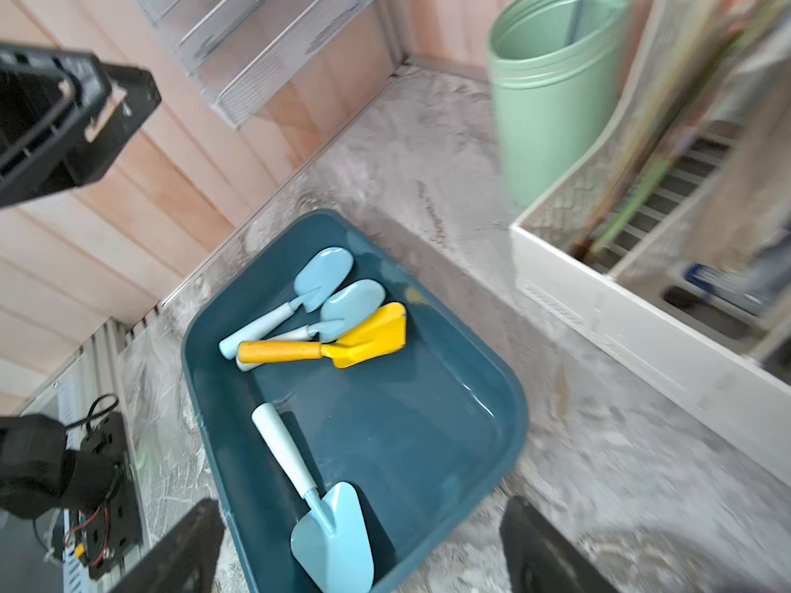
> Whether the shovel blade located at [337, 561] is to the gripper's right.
no
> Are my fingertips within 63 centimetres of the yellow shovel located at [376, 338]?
yes
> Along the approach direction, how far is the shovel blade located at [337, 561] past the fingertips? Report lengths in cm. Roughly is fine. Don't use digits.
thirteen centimetres
